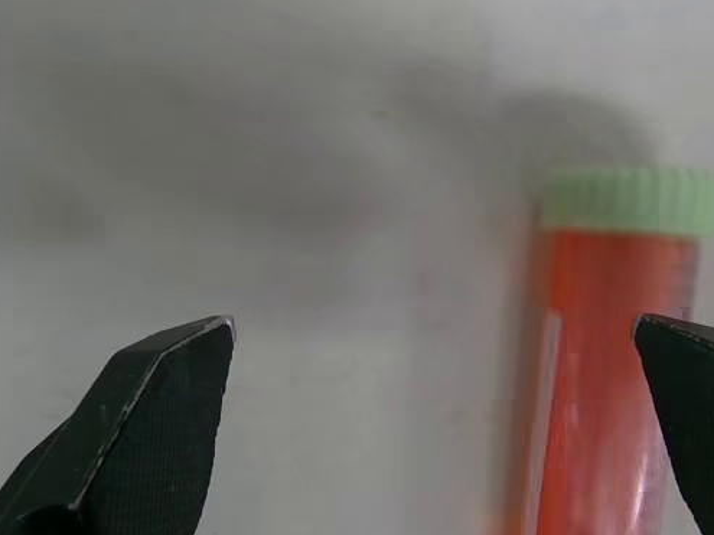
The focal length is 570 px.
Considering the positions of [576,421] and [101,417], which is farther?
[576,421]

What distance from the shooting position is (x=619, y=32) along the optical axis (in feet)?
0.439

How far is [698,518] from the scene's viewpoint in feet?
0.252

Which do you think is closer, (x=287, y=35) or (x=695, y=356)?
(x=695, y=356)

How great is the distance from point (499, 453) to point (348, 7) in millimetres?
113

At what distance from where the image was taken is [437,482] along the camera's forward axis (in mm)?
139

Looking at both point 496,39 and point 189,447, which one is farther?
point 496,39

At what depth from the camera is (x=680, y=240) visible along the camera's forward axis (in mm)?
122

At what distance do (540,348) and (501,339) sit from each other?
1.0 centimetres

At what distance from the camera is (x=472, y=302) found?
137 millimetres

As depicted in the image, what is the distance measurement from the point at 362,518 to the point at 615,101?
11.8 cm

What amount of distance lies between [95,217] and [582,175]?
10.9 centimetres

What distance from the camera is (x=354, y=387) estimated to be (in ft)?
0.447

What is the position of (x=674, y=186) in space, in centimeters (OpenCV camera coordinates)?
(6.8, -1.7, 11.9)

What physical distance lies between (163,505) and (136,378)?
0.054 feet

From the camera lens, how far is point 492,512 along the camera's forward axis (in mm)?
140

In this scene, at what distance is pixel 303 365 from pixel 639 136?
9.8 cm

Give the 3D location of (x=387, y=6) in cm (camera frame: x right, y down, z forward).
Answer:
(0.7, -6.0, 13.2)

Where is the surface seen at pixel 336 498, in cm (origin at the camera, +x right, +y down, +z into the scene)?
(-0.5, 5.6, 13.6)

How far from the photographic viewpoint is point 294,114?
0.132 metres

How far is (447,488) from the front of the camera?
139 mm
